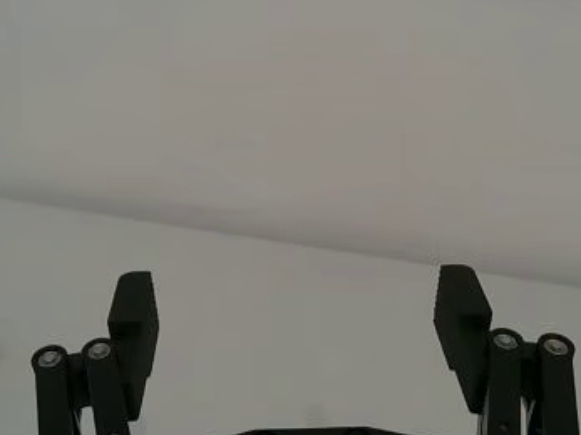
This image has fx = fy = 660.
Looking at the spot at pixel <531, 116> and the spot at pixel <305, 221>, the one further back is the spot at pixel <305, 221>.
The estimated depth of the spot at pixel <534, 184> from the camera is 35.1 centimeters.
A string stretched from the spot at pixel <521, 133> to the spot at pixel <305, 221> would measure 13.5 centimeters.
